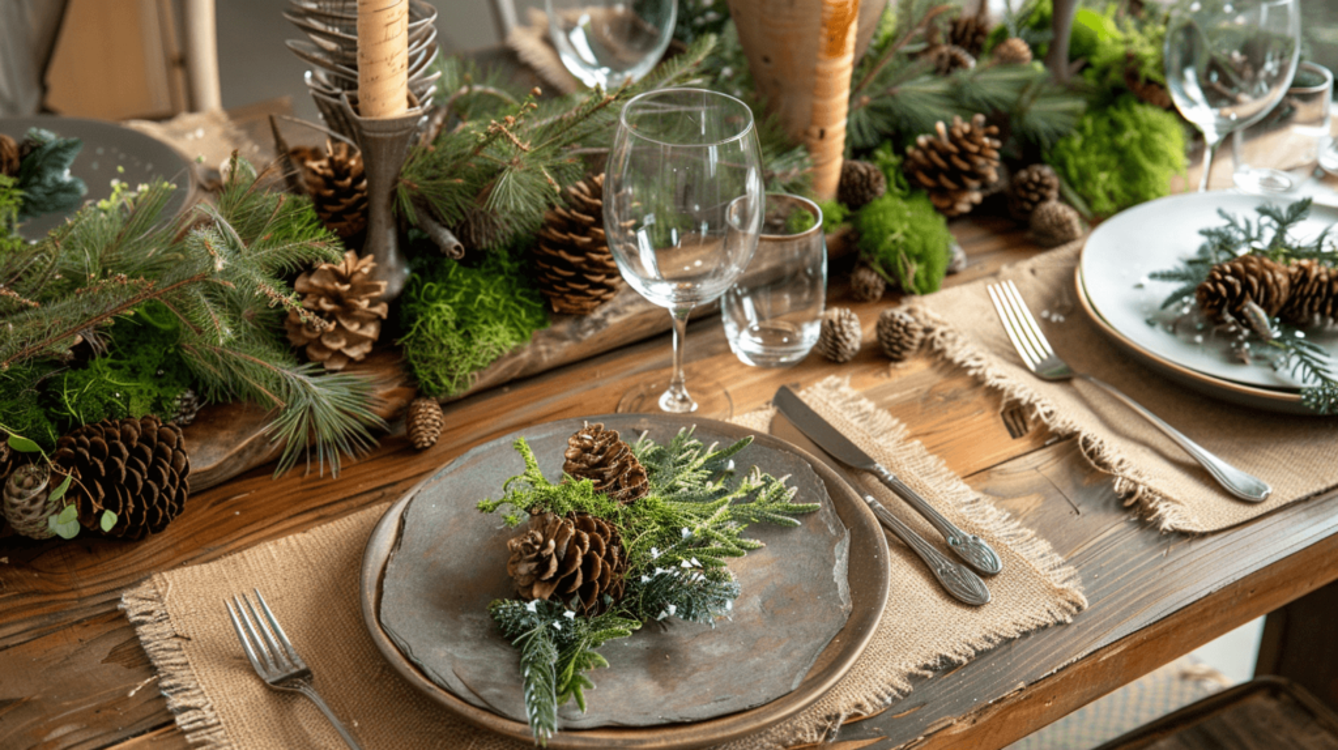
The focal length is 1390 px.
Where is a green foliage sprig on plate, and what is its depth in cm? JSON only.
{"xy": [651, 553], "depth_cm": 70.2}
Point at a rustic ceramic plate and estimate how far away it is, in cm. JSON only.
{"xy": [655, 664], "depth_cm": 67.2}
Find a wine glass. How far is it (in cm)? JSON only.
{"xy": [681, 207], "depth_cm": 78.2}
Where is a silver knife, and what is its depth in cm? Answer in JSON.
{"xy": [866, 463], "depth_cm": 83.0}
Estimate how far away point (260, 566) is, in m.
0.764
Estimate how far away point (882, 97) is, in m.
1.140
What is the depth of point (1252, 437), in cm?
86.8
